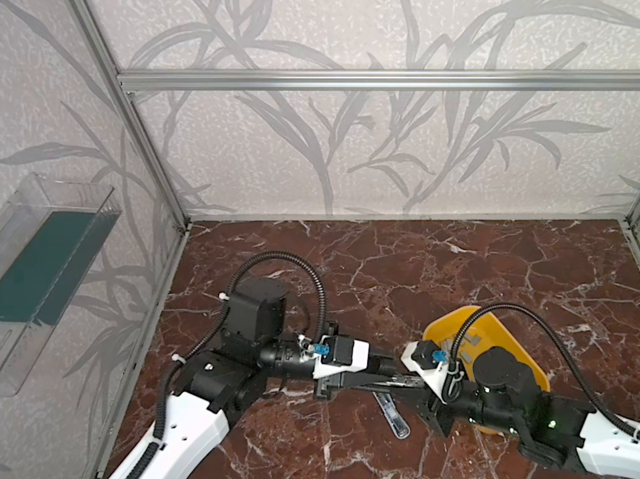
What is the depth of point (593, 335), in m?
1.027
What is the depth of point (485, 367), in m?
0.602
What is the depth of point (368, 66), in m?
0.968
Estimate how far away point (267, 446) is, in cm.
87.4
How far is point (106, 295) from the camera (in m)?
0.967
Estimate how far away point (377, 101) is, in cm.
102.3
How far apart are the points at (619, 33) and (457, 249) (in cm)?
55.8
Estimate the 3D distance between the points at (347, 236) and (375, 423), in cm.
48.2
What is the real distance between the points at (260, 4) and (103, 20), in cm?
29.4
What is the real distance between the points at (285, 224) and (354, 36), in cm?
50.1
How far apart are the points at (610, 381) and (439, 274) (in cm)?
42.4
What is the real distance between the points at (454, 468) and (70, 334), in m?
0.732
